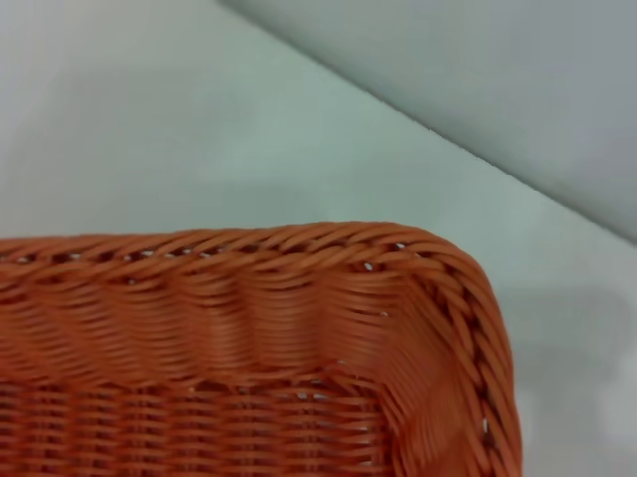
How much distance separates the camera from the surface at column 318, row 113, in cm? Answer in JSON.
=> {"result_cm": 37.3}
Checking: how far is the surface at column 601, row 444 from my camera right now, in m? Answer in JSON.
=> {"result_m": 0.329}
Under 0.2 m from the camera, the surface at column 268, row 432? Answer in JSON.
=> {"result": false}
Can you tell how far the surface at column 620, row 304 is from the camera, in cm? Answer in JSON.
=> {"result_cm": 36.5}
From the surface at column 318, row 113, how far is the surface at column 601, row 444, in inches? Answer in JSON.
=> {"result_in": 9.7}
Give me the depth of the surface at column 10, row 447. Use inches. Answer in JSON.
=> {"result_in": 10.7}
